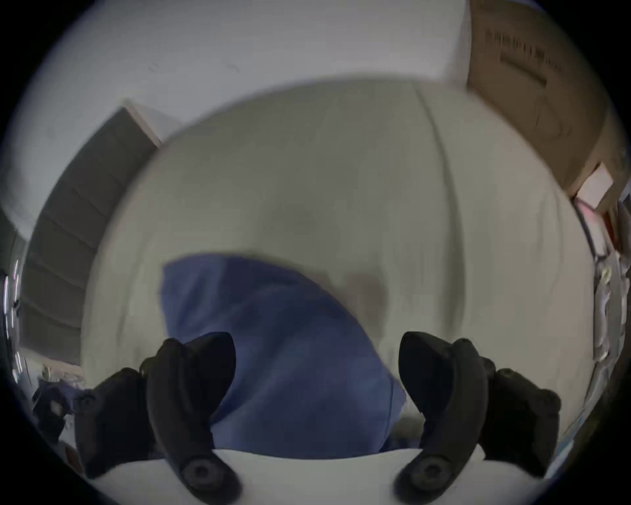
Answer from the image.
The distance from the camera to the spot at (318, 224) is 7.3 inches.
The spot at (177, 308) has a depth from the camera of 7.3 inches.
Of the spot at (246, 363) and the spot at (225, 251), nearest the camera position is the spot at (246, 363).
